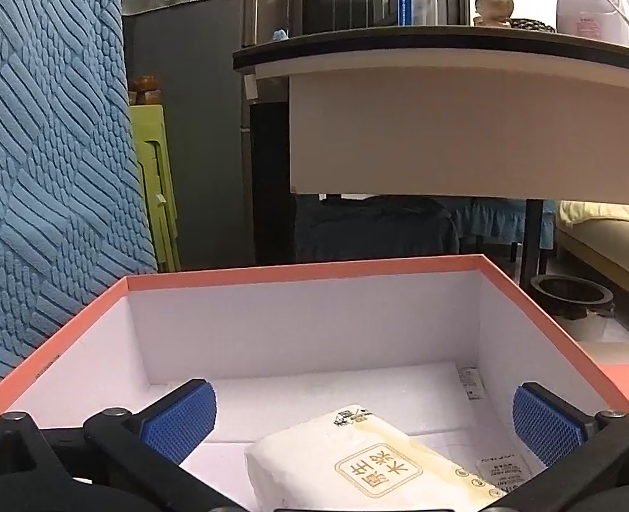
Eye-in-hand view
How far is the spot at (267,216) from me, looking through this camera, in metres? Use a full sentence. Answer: The distance between the lens and the spot at (267,216) is 0.60m.
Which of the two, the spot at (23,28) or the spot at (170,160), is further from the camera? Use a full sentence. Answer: Of the spot at (23,28) and the spot at (170,160), the one farther from the camera is the spot at (170,160).
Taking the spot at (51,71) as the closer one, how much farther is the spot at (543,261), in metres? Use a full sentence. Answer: The spot at (543,261) is farther from the camera than the spot at (51,71) by 1.54m.
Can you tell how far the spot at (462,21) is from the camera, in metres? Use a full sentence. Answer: The estimated depth of the spot at (462,21) from the camera is 2.10m.
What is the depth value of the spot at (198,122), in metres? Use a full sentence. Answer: Measured from the camera, the spot at (198,122) is 1.75m away.
